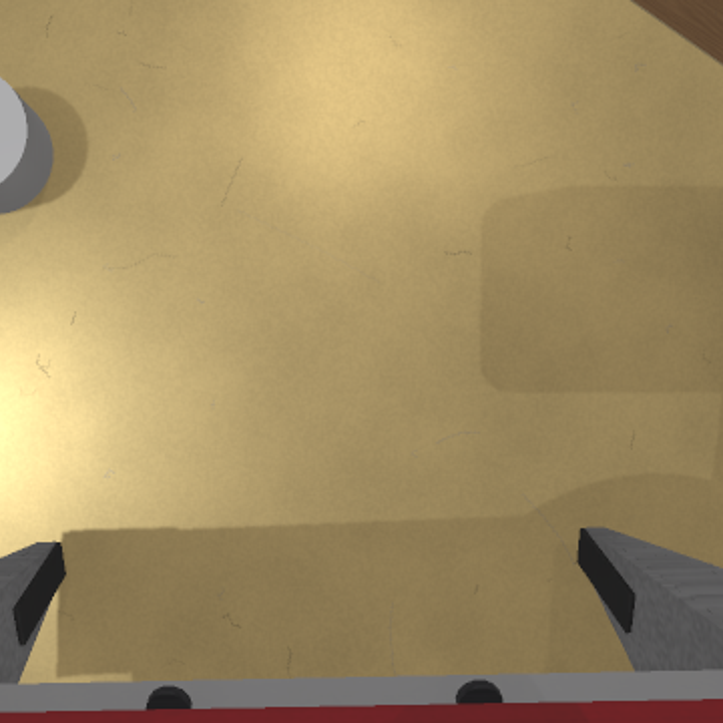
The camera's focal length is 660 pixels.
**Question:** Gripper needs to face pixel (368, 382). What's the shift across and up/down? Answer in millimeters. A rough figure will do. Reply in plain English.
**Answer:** Lining up the fingers on pixel (368, 382) means moving them 10 mm right and 28 mm up.

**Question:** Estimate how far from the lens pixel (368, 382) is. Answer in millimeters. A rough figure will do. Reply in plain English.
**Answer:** The distance between the lens and pixel (368, 382) is 130 mm.

